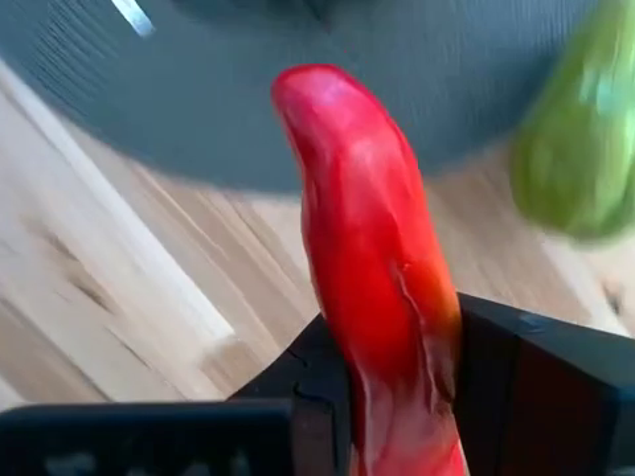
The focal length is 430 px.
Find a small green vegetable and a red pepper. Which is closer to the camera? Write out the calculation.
Small green vegetable: pixel (598, 144), depth ≈ 15.9 cm
Red pepper: pixel (380, 275), depth ≈ 7.6 cm
Comparison: 7.6 < 15.9
Closer: red pepper
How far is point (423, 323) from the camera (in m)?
0.079
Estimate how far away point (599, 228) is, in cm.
16.9
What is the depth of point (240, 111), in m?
0.221
